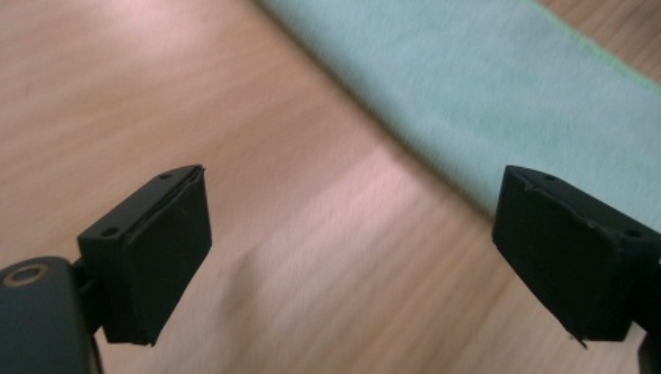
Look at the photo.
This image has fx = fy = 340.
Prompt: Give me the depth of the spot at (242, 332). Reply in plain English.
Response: Looks like 11.6 cm.

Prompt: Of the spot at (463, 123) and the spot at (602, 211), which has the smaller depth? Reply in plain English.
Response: The closer one is the spot at (602, 211).

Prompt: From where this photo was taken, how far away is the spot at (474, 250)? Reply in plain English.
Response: It's roughly 13.2 cm from the lens.

